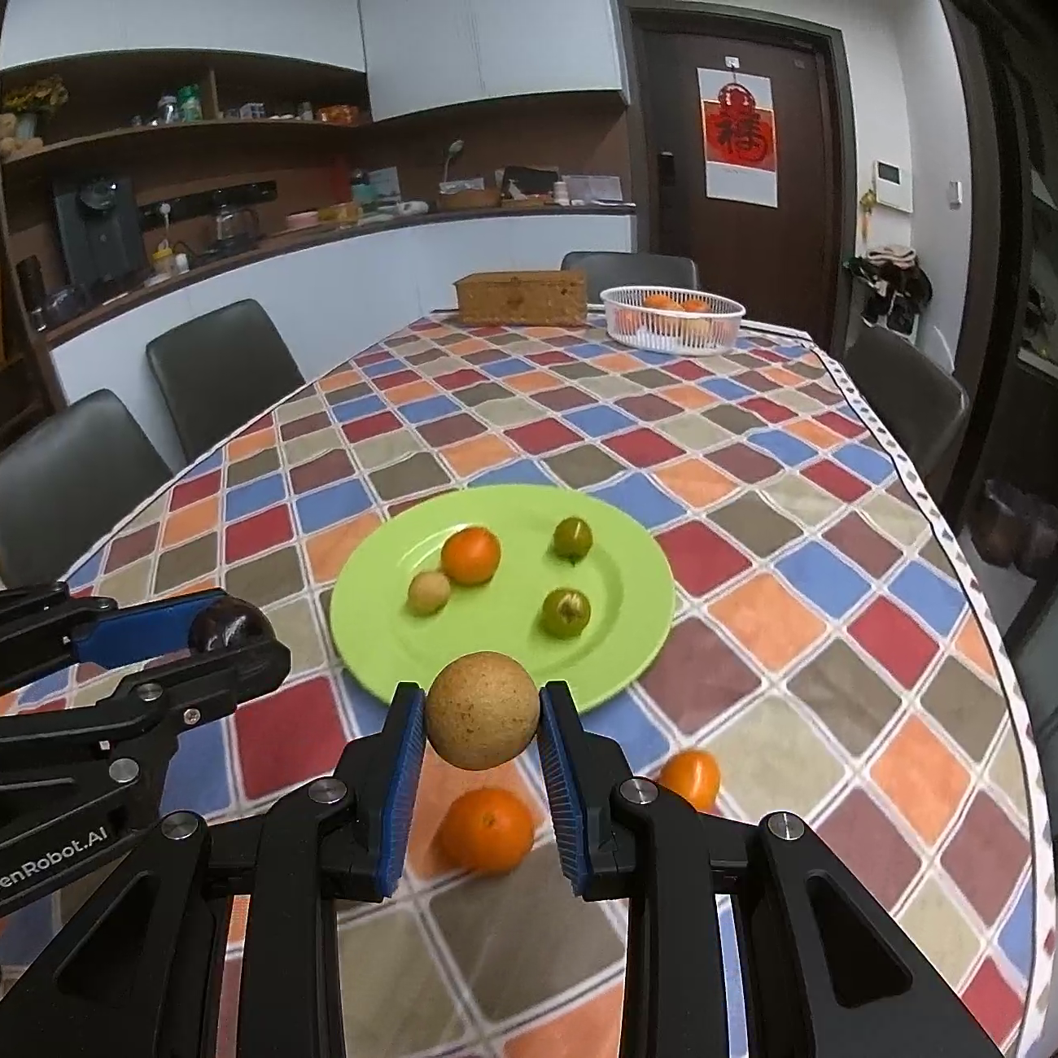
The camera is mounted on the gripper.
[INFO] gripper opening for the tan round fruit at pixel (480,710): 0.027 m
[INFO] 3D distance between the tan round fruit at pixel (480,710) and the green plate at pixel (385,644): 0.198 m
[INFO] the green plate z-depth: 0.298 m
